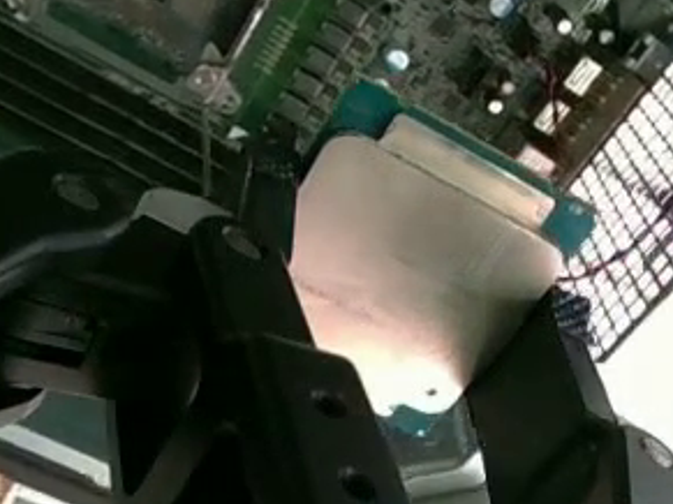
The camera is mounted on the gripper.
Operator: Let me know how far beyond pixel <371, 421> pixel <10, 3> sits along the viewing direction. I need it in mm. Tell me briefly.
Robot: Pixel <10, 3> is farther by 247 mm.
Operator: The cpu located at <419, 267> is how far from the camera, in mm? Tell me briefly.
Robot: I'd estimate 145 mm.
Operator: Say the depth of pixel <590, 8>. I need it in mm. Tell me briefly.
Robot: Approximately 337 mm.
Operator: Find the distance between pixel <509, 91> and the camera. I need it in mm. Tell me briefly.
Robot: I'd say 342 mm.
Operator: Pixel <551, 440> is further than pixel <359, 486> by how much, in mm? Tell me briefly.
Robot: by 51 mm
Operator: Quick one: depth of pixel <33, 243>, in mm? Tell me briefly.
Robot: It's 95 mm away.
